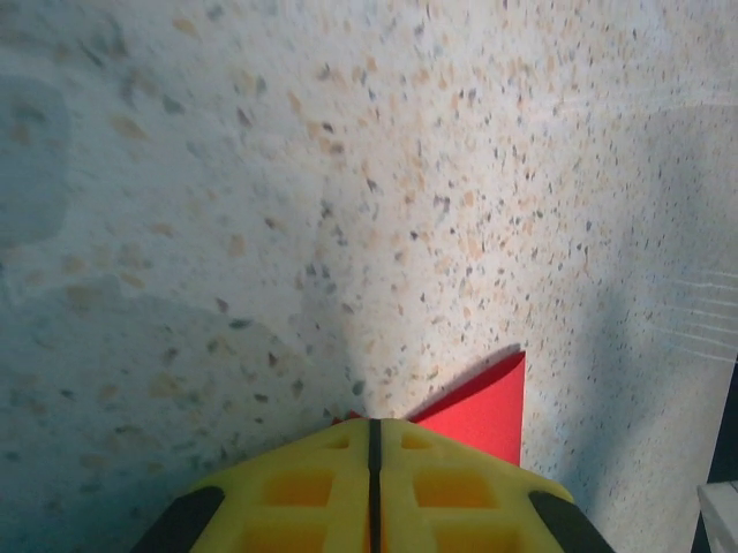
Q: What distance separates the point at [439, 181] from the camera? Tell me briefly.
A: In camera coordinates, the point at [439, 181] has a depth of 98mm.
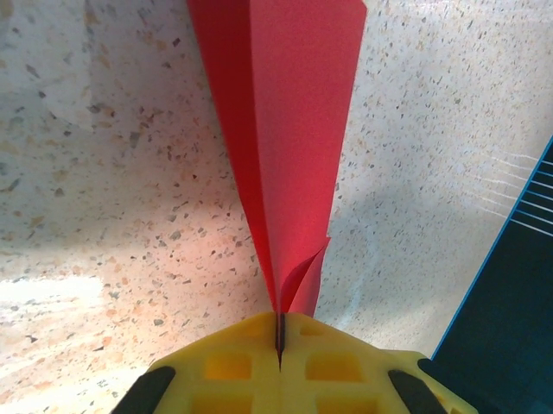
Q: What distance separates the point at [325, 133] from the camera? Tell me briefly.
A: In camera coordinates, the point at [325, 133] has a depth of 135mm.
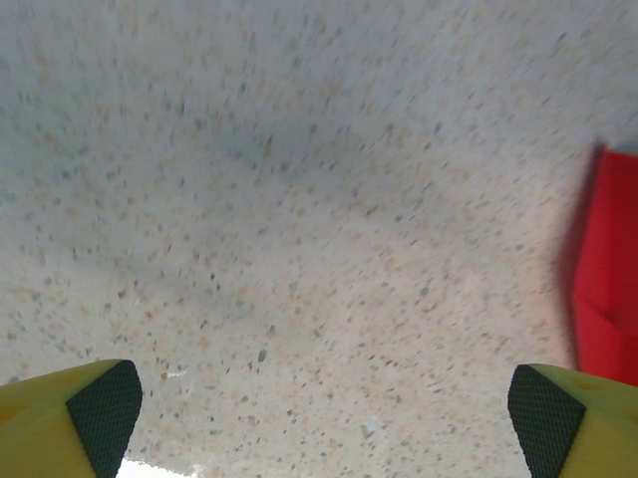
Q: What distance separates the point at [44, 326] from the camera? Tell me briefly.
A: In camera coordinates, the point at [44, 326] has a depth of 150mm.
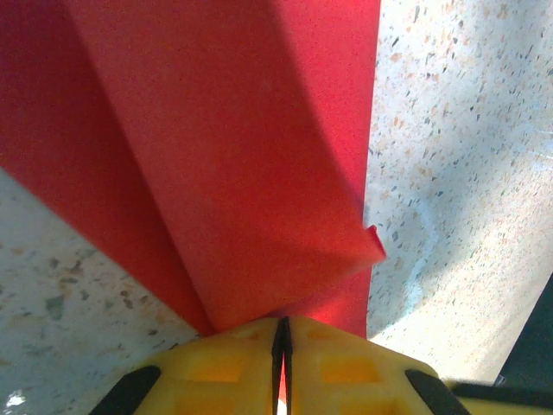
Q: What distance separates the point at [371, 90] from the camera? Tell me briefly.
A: In camera coordinates, the point at [371, 90] has a depth of 80mm.
